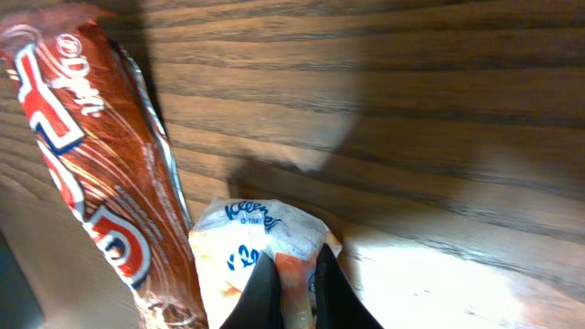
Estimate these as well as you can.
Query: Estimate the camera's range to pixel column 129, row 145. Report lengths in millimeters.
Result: 108 millimeters
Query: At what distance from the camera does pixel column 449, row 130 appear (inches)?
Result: 2.9 inches
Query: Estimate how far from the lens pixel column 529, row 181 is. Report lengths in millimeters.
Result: 71 millimeters
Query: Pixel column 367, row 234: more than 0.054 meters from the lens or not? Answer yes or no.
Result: Yes
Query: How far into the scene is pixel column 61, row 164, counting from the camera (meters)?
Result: 0.095 meters
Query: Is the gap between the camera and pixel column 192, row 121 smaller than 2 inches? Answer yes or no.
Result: No
